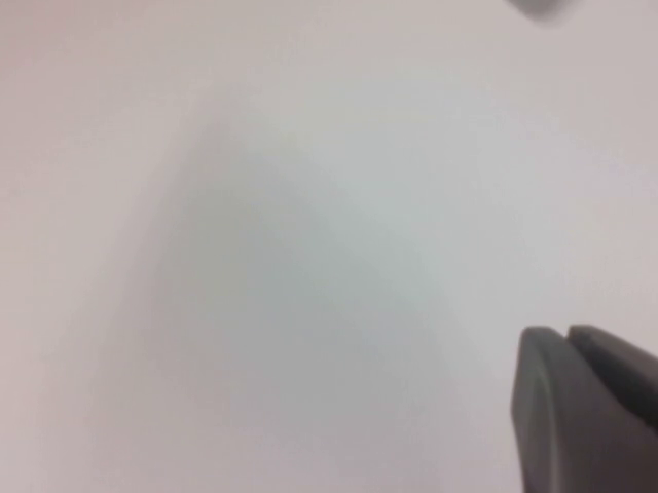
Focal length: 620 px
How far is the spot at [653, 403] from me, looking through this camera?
Relative to the camera, the spot at [653, 403] sits at a depth of 7.4 centimetres.
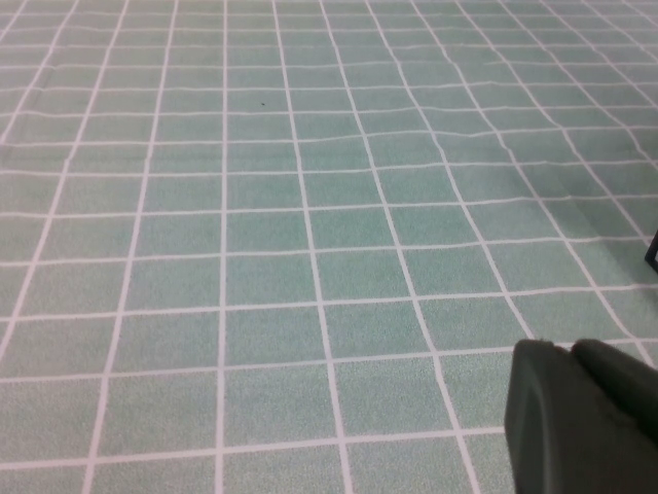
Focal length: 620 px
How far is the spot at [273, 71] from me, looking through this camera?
Relative to the camera, the spot at [273, 71] sits at a depth of 50.0 centimetres.
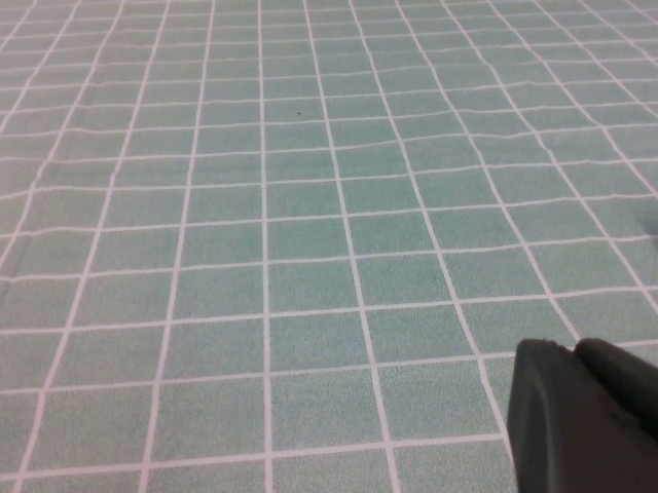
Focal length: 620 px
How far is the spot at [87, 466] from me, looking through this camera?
Relative to the camera, the spot at [87, 466] sits at a depth of 24.1 centimetres.
